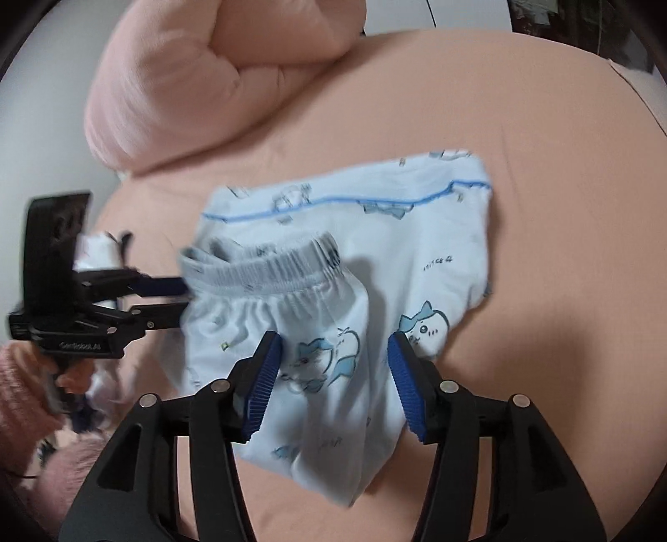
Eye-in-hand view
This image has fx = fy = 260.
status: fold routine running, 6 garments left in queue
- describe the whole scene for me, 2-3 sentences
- A pale garment with a blue line and small cartoon prints lies bunched up on a peach-pink surface, with a puffy pink cushion-like thing behind it. Two black jaws with blue inner pads reach in from the bottom, and another black gripper comes in from the left with a person's hand on it. The background has pale surfaces and a dark patch at the top right.
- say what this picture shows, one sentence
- A wrist or hand-held gripper camera looks down at a light printed garment on a peach-pink padded surface, with a second black gripper holding the garment from the left.
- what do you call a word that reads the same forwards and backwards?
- A palindrome
- Give me the range from the camera to the point at column 248, row 332.
- Roughly 14.4cm.
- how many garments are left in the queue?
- There are 6 garments left in the queue.
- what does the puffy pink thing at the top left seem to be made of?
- Soft, padded fabric
